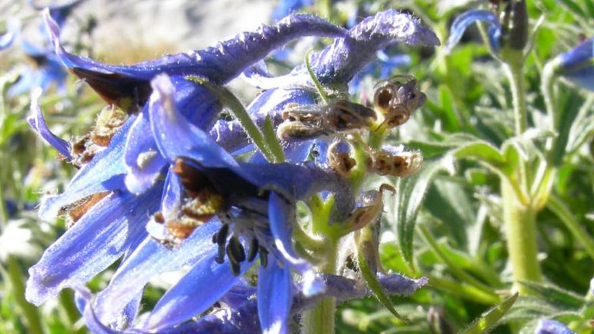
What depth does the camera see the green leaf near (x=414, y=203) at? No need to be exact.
0.21 m or so.
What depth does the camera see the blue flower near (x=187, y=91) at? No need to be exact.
0.15 m or so.
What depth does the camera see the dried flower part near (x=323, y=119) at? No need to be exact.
0.15 m or so.
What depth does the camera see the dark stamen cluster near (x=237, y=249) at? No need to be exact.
0.15 m or so.
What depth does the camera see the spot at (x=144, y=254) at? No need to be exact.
0.15 m or so.
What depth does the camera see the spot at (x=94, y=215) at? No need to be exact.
0.15 m or so.
